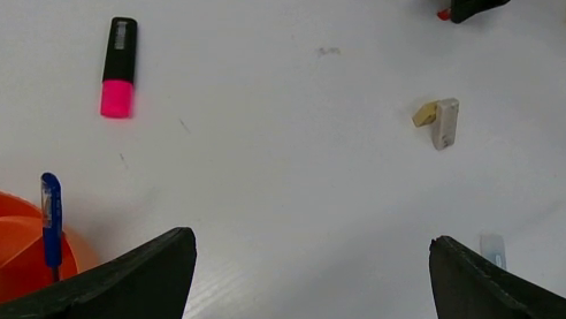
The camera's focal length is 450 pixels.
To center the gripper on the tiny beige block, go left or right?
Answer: Right
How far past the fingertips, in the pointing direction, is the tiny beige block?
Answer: About 26 cm
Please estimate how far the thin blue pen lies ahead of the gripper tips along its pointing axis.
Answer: About 8 cm
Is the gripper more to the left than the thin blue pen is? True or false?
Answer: False
